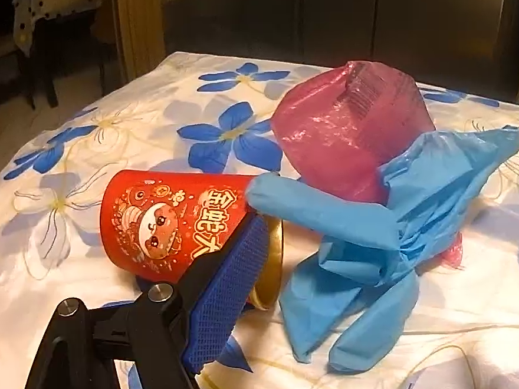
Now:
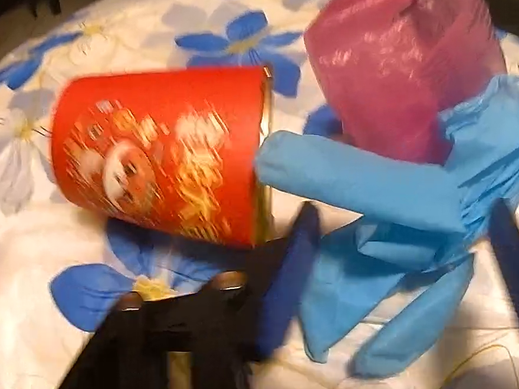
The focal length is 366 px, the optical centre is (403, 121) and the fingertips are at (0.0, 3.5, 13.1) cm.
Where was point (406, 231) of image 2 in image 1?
[354, 248]
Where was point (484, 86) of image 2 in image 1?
[411, 143]
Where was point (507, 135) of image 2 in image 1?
[435, 178]
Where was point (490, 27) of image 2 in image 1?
[414, 97]
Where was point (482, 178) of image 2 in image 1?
[419, 214]
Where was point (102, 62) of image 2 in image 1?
[118, 151]
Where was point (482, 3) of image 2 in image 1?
[406, 79]
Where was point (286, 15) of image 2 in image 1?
[268, 104]
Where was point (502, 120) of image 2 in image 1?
[430, 167]
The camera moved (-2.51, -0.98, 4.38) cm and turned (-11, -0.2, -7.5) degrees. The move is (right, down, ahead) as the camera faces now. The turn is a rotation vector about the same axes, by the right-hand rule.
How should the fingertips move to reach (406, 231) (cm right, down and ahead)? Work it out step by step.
In image 1: (354, 248)
Lens distortion: too large to triangulate
Depth ≈ 10.5 cm
Right of the camera = (x - centre x) · depth / focal length = (406 - 403) · 10.5 / 366 = 0.1 cm
Down from the camera = (y - centre y) · depth / focal length = (231 - 121) · 10.5 / 366 = 3.2 cm
Offset = (right, down, depth) - fingertips = (0.1, 3.2, 10.5) - (0.0, 3.5, 13.1) = (0.1, -0.3, -2.6) cm
Would closing now pinch that exact spot? yes
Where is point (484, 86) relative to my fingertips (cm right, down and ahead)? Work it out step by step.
In image 1: (411, 143)
Lens distortion: small
With the camera's turn undone = (411, 143) rotated by (11, 0.2, 7.5) degrees = (414, 74)
Parallax in x = 414 - 484 = -70 px
Pixels from centre = 414 - 403 = 11 px
Depth = (focal length · move right - pixels from centre · move ahead) / parallax = (366 · (-2.51) - 11 · 4.38) / (-70) = (-918.66 - 48.18) / (-70) = -966.84 / (-70) = 13.8 cm
Right of the camera = (x - centre x) · depth / focal length = (484 - 403) · 13.8 / 366 = 3.1 cm
Down from the camera = (y - centre y) · depth / focal length = (86 - 121) · 13.8 / 366 = -1.3 cm
Offset = (right, down, depth) - fingertips = (3.1, -1.3, 13.8) - (0.0, 3.5, 13.1) = (3.1, -4.8, 0.7) cm
Would closing now pinch that exact spot? no
